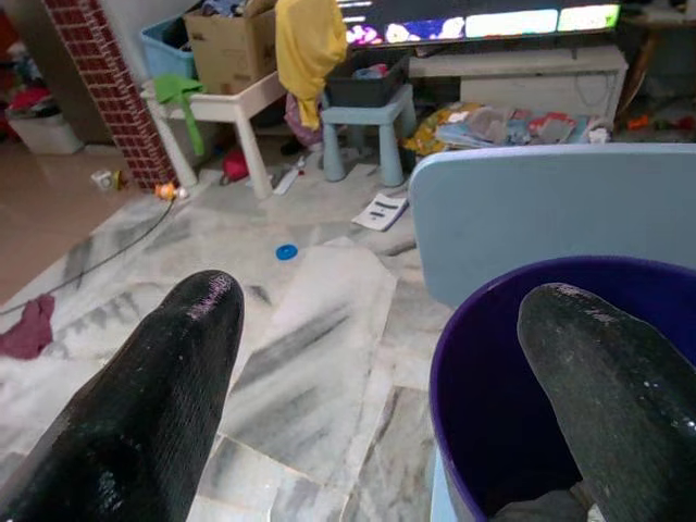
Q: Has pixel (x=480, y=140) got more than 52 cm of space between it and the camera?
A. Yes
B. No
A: A. Yes
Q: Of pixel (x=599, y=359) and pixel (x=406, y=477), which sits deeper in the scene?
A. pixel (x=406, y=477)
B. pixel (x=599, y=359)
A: A. pixel (x=406, y=477)
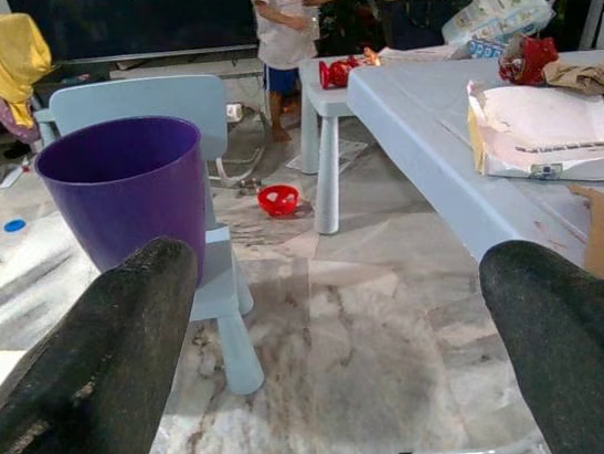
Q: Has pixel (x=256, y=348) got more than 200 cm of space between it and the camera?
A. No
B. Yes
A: A. No
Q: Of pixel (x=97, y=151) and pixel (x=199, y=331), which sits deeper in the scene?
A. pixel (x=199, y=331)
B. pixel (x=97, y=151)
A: A. pixel (x=199, y=331)
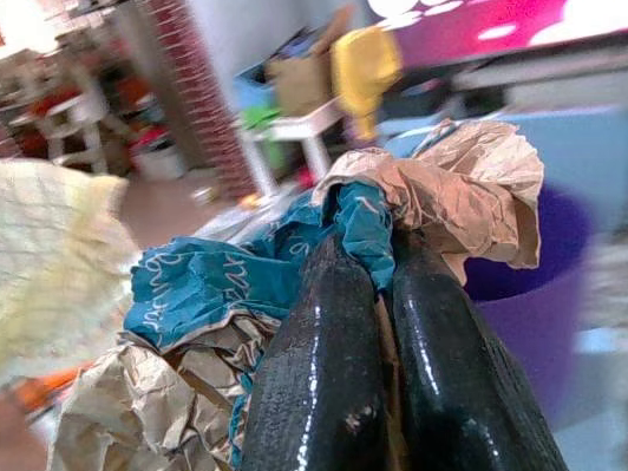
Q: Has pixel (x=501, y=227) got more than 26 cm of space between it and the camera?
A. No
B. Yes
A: A. No
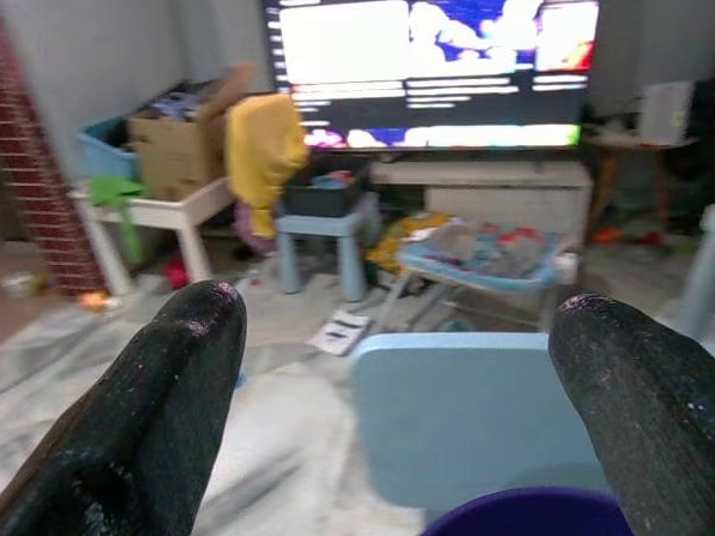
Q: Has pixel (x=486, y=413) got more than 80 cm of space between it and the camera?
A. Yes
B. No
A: B. No
